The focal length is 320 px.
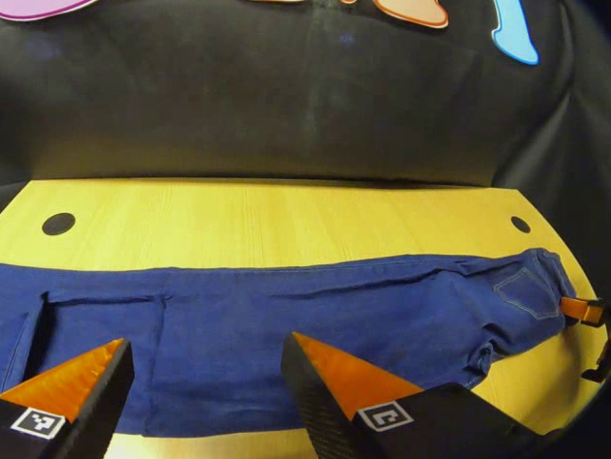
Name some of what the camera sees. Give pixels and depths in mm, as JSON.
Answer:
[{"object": "jeans", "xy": [223, 326], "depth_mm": 265}]

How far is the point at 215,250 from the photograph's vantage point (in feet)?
1.19

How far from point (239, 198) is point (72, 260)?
0.26 metres

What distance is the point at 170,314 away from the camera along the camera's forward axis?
0.26 m

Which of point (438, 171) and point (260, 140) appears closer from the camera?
point (260, 140)

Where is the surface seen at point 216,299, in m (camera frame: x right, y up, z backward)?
(-0.085, -0.080, -0.289)

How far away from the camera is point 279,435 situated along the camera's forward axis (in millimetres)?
204

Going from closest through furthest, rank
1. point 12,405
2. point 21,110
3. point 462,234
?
1. point 12,405
2. point 21,110
3. point 462,234

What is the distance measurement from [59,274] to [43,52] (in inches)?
13.66

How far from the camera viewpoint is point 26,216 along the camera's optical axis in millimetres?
329

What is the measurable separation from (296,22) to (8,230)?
537 millimetres

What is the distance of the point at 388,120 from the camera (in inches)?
18.09

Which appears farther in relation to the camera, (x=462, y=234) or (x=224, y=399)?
(x=462, y=234)

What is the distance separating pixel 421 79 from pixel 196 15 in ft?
1.14

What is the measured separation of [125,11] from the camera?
0.24 m

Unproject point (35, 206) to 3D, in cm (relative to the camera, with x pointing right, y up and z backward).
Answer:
(-42.0, 3.8, -35.0)

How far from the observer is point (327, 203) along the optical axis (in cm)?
48.5

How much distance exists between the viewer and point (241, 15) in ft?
0.97
